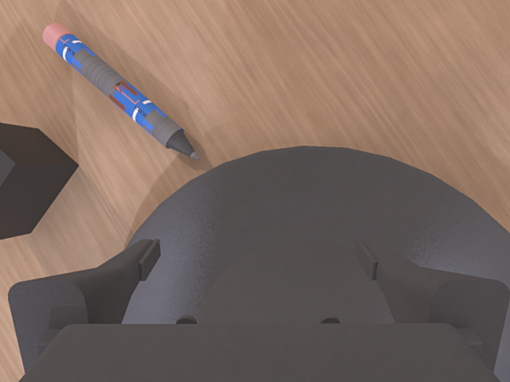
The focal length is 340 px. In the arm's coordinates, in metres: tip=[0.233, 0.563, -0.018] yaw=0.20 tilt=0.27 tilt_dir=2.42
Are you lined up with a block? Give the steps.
Block: at (29, 177)
Spot straight below the gripper: (275, 222)
Gap right in the image ≈ -0.147 m
Gap up in the image ≈ 0.029 m
Image right, in the arm's axes = (cos(yaw), sin(yaw)) = (cos(0.20), sin(0.20)) = (0.980, 0.199)
Image up, in the arm's axes = (-sin(yaw), cos(yaw)) = (-0.199, 0.980)
Move = gap right × image right + gap up × image up = -0.147 × (0.980, 0.199) + 0.029 × (-0.199, 0.980) = (-0.150, -0.001) m
Target = tip + move = (0.233, 0.563) + (-0.150, -0.001) = (0.083, 0.562) m
Distance to move = √((-0.150)² + (-0.001)²) = 0.150 m
Lined up (within 0.02 m)? 0.150 ≥ 0.02, so no
